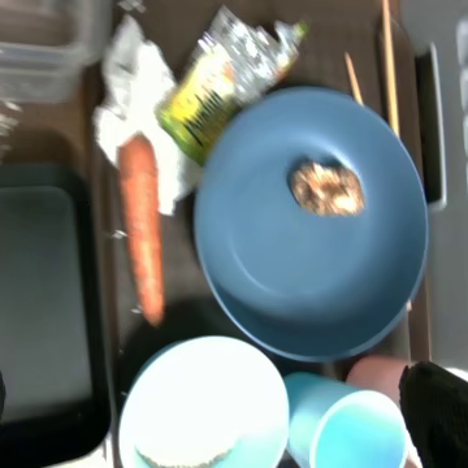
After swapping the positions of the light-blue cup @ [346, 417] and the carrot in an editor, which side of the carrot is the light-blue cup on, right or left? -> left
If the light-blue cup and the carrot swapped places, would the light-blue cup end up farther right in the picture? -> no
